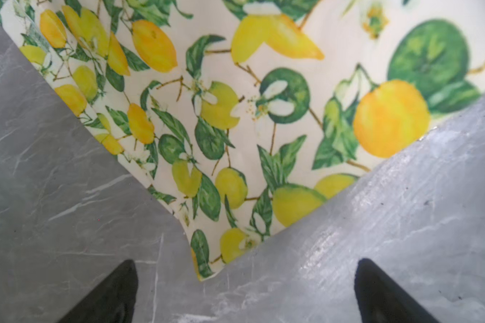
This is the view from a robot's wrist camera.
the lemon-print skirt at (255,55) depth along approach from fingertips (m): 0.023
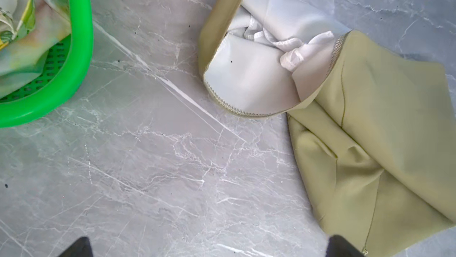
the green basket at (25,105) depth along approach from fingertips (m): 0.095
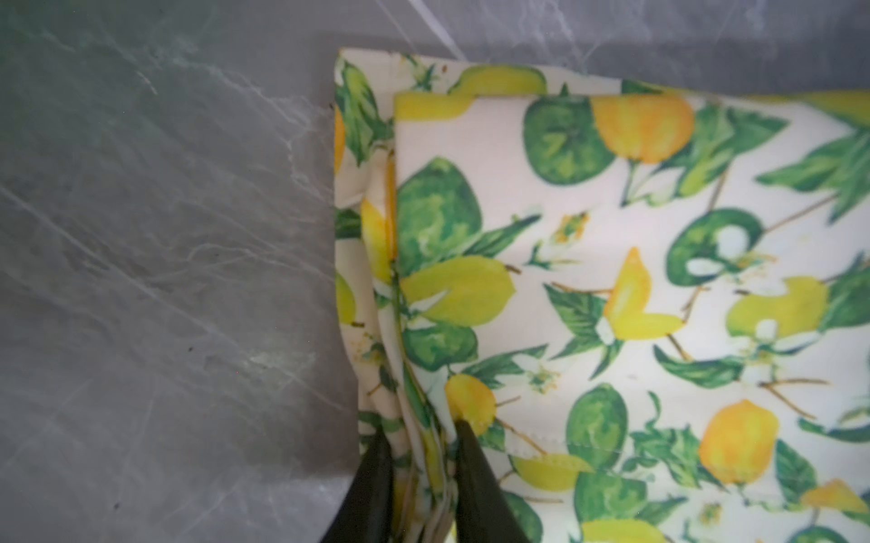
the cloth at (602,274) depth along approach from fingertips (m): 0.009
